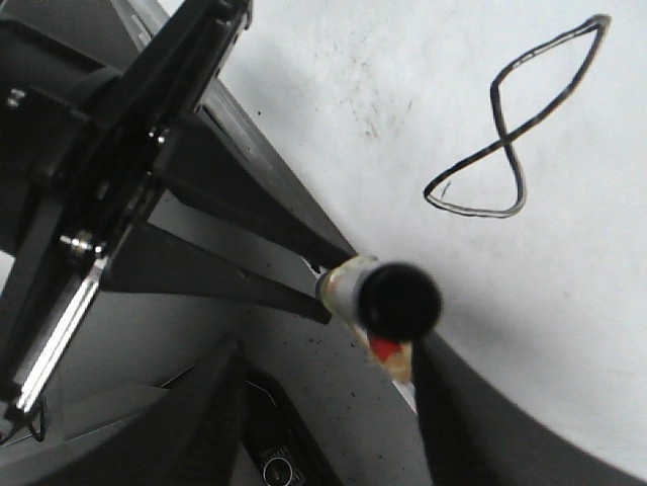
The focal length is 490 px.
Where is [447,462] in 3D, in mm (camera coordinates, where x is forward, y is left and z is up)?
(64, -15, -30)

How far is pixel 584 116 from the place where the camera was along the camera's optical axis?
0.593 feet

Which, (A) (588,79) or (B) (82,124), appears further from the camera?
(A) (588,79)

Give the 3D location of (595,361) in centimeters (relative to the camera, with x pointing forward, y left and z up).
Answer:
(19.1, -10.3, -4.9)

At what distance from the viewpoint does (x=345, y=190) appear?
0.848 ft

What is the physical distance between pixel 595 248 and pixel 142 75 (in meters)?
0.17

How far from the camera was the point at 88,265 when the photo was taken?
0.516 feet

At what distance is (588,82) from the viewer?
178 mm

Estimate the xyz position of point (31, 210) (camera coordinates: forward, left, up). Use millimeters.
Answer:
(144, 86, 6)

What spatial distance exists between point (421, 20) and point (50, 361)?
0.19m

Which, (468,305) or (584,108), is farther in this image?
(468,305)

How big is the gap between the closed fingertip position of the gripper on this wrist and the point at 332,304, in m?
0.03

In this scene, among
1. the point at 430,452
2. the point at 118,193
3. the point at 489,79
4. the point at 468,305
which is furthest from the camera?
the point at 468,305

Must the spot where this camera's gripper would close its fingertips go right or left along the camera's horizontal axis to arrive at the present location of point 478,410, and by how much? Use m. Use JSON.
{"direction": "right", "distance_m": 0.023}

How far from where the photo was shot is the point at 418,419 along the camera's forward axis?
7.5 centimetres

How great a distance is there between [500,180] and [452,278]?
0.165 ft

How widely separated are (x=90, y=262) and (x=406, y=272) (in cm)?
10.7

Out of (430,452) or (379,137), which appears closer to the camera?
(430,452)

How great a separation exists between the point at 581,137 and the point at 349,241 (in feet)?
0.40

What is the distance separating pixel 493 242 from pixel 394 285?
12.4cm

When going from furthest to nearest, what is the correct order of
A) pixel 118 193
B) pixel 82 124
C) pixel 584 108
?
pixel 584 108
pixel 118 193
pixel 82 124

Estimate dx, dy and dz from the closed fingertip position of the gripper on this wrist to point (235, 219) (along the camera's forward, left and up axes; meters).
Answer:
(0.040, 0.030, 0.036)

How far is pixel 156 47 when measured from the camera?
0.510 ft

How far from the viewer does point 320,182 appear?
268 millimetres

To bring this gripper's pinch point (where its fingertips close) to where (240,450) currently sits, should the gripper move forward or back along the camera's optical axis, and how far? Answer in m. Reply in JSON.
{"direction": "back", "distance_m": 0.049}

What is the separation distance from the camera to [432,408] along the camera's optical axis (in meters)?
0.08

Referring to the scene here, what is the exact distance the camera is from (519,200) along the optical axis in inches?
7.89
